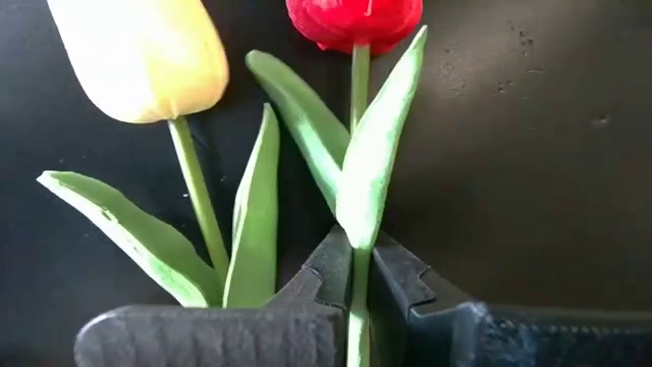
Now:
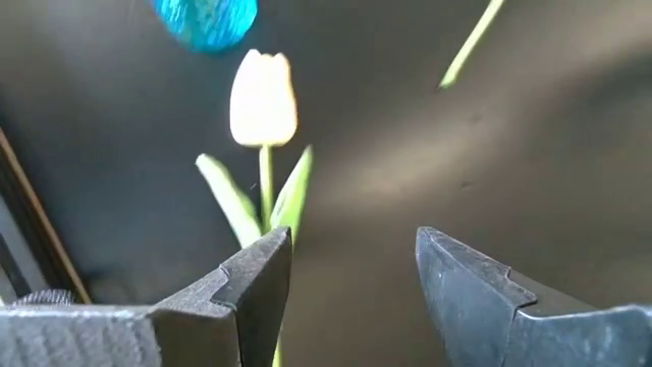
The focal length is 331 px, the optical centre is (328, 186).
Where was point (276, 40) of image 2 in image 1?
out of view
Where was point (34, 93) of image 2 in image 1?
out of view
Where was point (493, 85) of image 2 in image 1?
out of view
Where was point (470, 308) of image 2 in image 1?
on the gripper
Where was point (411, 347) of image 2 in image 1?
out of view
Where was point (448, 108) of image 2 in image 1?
out of view
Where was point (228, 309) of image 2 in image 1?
on the gripper
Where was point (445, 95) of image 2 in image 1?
out of view
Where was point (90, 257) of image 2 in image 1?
out of view
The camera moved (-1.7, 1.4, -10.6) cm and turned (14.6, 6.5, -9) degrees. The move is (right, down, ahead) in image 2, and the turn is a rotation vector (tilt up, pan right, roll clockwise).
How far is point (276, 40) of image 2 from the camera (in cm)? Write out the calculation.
Same point in image 1: out of view, so can't triangulate
Depth by eye ~ 20.2 cm
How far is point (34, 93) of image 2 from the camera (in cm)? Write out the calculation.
Same point in image 1: out of view, so can't triangulate
Depth by eye ~ 17.5 cm
